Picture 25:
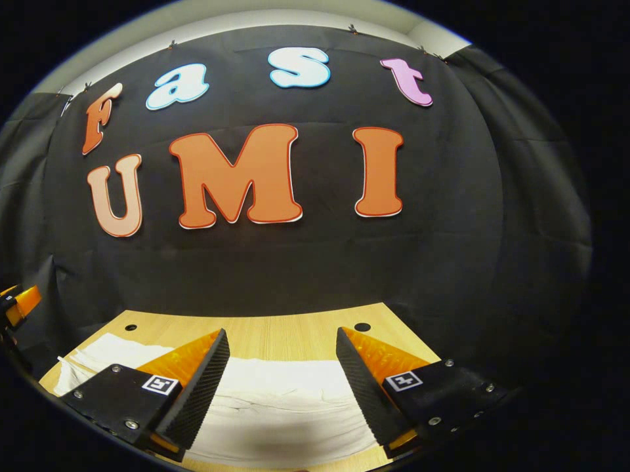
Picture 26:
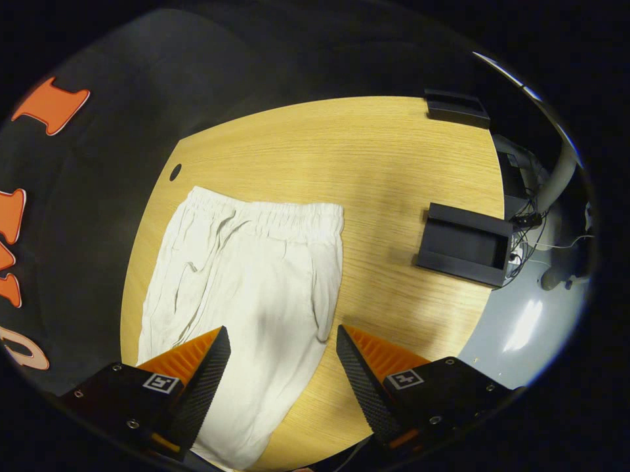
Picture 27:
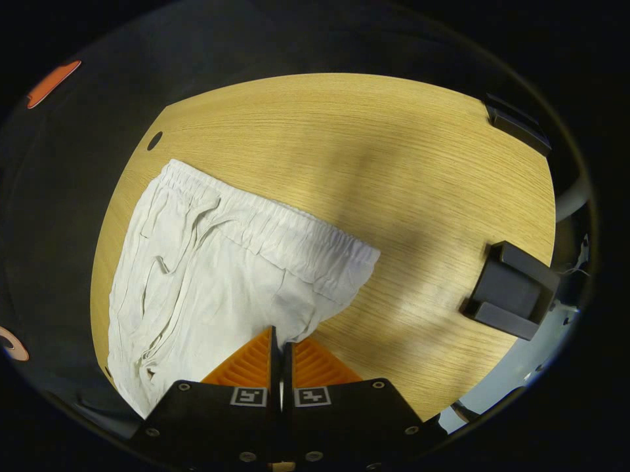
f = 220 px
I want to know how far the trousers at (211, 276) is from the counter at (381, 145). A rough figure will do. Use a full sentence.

The estimated distance from the counter at (381, 145) to the trousers at (211, 276) is 0.20 m.

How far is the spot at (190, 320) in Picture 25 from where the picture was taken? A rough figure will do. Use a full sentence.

In camera coordinates, the spot at (190, 320) in Picture 25 has a depth of 0.62 m.

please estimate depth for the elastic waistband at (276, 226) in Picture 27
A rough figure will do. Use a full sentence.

The distance from the camera to the elastic waistband at (276, 226) in Picture 27 is 0.16 m.

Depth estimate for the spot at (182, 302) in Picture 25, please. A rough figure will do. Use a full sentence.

The spot at (182, 302) in Picture 25 lies at roughly 0.60 m from the camera.

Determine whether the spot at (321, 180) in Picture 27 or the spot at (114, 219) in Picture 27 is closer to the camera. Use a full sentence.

Of the spot at (321, 180) in Picture 27 and the spot at (114, 219) in Picture 27, nearest the camera position is the spot at (321, 180) in Picture 27.

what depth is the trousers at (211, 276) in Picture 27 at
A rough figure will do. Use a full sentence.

The trousers at (211, 276) in Picture 27 has a depth from the camera of 0.17 m.

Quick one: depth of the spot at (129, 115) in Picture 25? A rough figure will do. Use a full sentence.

The spot at (129, 115) in Picture 25 has a depth from the camera of 0.37 m.

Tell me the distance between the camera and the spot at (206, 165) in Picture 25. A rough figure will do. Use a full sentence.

The distance from the camera to the spot at (206, 165) in Picture 25 is 0.48 m.

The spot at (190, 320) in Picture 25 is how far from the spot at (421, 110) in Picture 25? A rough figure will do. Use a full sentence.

The real-world distance between the spot at (421, 110) in Picture 25 and the spot at (190, 320) in Picture 25 is approximately 1.21 m.

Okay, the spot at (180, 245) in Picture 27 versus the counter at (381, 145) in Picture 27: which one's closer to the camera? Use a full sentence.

Weighing the spot at (180, 245) in Picture 27 against the counter at (381, 145) in Picture 27 for camera distance, the nearer is the counter at (381, 145) in Picture 27.

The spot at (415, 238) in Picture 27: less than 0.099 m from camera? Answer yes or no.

no

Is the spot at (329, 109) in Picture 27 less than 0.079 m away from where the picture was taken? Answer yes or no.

no

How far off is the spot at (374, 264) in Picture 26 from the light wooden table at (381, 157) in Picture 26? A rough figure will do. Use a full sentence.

Taking depth into account, the light wooden table at (381, 157) in Picture 26 and the spot at (374, 264) in Picture 26 are 0.12 m apart.

